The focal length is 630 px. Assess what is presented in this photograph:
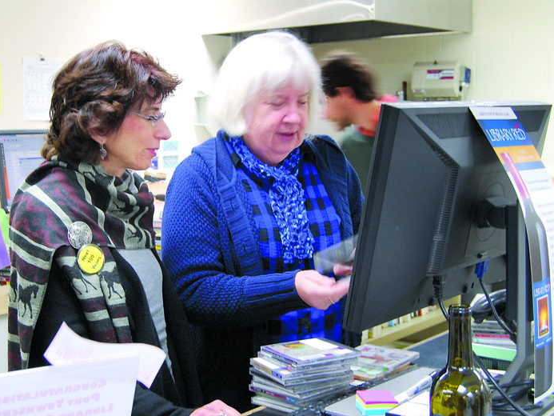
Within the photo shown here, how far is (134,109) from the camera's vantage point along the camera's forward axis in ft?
4.21

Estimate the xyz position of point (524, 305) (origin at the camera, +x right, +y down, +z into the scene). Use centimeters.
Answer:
(41, 16, 105)

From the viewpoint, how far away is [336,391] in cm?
118

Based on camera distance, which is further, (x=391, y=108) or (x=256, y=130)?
(x=256, y=130)

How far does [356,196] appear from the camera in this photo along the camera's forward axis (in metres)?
1.66

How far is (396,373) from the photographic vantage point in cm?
130

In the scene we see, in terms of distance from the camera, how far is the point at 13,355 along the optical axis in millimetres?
1179

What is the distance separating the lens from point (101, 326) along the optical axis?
113 centimetres

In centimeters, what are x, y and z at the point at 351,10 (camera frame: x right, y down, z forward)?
(37, -99, 316)

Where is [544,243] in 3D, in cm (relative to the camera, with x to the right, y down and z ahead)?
(42, 6, 99)

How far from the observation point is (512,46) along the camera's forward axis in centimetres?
343

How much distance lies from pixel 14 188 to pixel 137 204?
4.12 feet

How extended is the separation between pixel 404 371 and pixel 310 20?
2501 millimetres

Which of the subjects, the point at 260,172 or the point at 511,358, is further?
the point at 260,172

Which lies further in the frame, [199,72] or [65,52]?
[199,72]

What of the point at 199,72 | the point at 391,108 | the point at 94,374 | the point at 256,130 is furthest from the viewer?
the point at 199,72

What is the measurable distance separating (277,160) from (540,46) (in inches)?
93.9

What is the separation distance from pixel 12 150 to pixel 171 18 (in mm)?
2056

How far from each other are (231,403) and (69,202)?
0.61m

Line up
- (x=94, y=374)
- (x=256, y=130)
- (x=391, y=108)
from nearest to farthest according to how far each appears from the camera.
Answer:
(x=94, y=374) → (x=391, y=108) → (x=256, y=130)

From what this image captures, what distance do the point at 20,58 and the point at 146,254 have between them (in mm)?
2510

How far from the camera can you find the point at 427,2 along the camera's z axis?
3377mm

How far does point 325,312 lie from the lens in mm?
1484
